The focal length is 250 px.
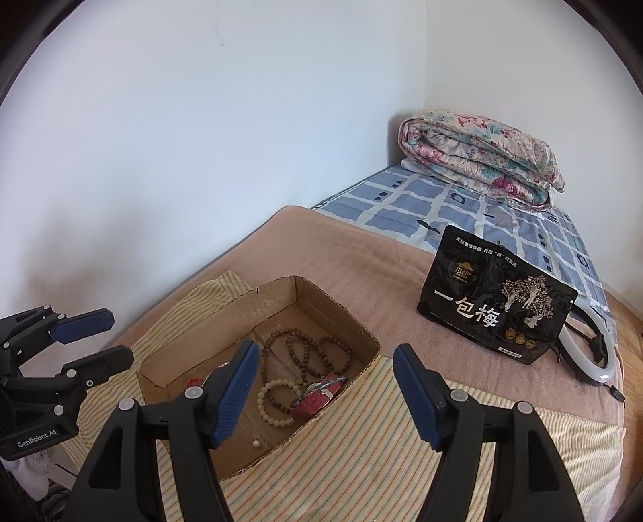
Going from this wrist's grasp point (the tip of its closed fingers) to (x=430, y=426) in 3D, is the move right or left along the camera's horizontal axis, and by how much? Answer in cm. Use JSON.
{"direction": "right", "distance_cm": 3.4}

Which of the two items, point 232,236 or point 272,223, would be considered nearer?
point 232,236

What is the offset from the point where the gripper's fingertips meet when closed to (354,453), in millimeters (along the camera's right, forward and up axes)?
(34, 95, -158)

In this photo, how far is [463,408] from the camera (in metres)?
0.064

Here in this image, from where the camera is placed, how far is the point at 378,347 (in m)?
0.263

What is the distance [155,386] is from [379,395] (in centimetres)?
28.9

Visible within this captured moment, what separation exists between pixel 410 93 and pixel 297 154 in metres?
0.846

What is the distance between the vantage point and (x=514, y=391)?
0.838 ft

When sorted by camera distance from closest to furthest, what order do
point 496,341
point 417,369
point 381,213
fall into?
point 417,369, point 496,341, point 381,213

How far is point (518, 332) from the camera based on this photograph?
0.269 metres

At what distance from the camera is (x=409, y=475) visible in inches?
7.75

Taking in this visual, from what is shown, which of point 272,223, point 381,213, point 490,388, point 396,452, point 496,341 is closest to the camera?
point 396,452

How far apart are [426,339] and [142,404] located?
0.429 metres

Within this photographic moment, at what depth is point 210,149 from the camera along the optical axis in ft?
1.216

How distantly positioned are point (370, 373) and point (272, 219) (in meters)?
0.416

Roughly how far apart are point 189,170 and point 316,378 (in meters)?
0.393

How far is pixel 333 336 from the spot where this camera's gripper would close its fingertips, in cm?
21.0

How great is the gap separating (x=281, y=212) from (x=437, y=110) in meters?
0.787

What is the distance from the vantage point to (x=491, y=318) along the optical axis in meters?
0.296

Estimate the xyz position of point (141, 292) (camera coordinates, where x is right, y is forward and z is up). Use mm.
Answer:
(-336, 366, -24)

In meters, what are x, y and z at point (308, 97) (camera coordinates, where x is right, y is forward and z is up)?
(-0.035, 0.489, 0.447)

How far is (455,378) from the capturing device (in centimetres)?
28.7

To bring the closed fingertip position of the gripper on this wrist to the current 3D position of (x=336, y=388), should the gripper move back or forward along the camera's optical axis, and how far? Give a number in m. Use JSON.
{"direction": "forward", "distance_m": 0.098}

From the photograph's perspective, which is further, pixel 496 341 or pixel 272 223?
pixel 272 223

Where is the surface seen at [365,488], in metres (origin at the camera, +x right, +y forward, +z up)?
(0.045, 0.191, -0.225)

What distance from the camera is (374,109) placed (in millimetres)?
736

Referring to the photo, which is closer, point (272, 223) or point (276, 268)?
point (276, 268)
